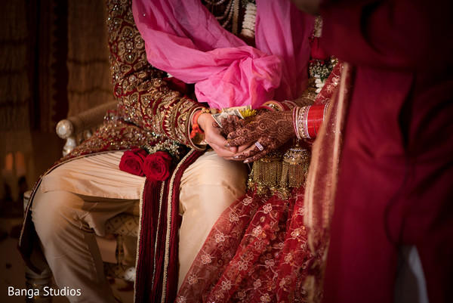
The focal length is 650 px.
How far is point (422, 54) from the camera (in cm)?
93.7
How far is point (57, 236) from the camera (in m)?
1.441
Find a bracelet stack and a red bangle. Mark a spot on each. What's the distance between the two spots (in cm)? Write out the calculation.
Bracelet stack: pixel (308, 121), depth ~ 132.6 cm
Red bangle: pixel (315, 119), depth ~ 132.1 cm
Difference in the image plane ~ 1.4 cm
Depth difference = 132.6 - 132.1 = 0.5 cm
Straight-line distance = sqrt(difference in the image plane**2 + depth difference**2) = sqrt(1.4**2 + 0.5**2) = 1.5 cm
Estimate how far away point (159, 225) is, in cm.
144.1
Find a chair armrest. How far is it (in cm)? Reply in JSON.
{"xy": [83, 120], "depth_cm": 174.7}
